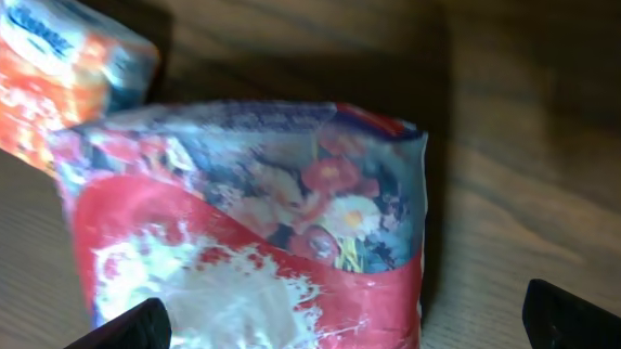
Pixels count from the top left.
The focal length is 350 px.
The bag located at (x=246, y=204) - up or down from the gripper's centerline in the wrist image?
=> up
Which way is the bag located at (x=246, y=204) from the fingertips, left or right, and how far?
=> left: 2.6 centimeters
How far is it, along the gripper's heading, from the fingertips to the bag located at (x=246, y=204)?
=> 2.1 centimeters
